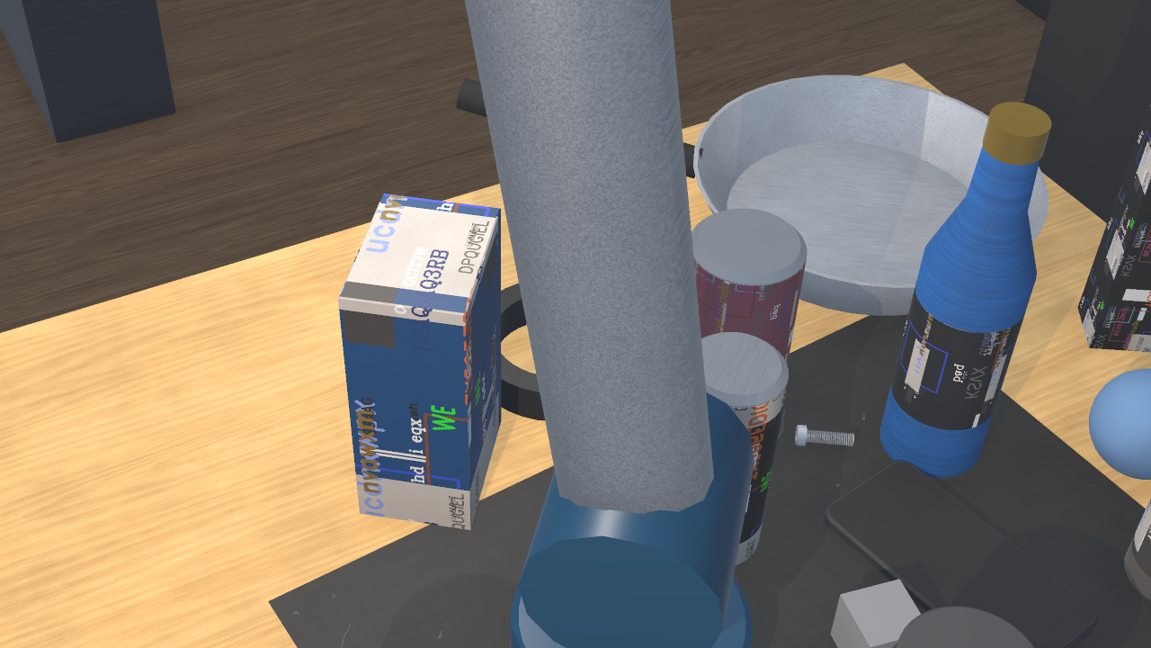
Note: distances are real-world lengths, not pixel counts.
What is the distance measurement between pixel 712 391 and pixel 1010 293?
174 millimetres

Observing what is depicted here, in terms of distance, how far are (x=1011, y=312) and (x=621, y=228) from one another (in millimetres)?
323

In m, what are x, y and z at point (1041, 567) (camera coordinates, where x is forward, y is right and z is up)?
(0.809, 0.254, -0.133)

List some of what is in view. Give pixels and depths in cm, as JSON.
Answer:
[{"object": "box", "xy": [423, 358], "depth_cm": 74.0}, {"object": "cube", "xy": [873, 616], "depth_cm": 74.9}]

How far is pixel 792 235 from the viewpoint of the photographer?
0.83m

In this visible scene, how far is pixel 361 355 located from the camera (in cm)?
74.6

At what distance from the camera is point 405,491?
81.1cm

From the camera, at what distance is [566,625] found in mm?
677

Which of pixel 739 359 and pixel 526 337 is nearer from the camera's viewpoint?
pixel 739 359

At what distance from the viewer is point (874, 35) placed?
258.5cm

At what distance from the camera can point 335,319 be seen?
95.0 cm

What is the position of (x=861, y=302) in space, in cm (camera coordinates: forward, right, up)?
(95.0, 18.3, 1.4)

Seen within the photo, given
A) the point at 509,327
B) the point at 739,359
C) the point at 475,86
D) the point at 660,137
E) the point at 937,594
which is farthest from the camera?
the point at 475,86

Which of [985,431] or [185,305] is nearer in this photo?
[985,431]

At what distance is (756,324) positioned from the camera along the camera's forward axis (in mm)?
827

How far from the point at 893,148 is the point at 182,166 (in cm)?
141.6

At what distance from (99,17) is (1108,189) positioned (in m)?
1.50

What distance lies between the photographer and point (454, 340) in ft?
2.39
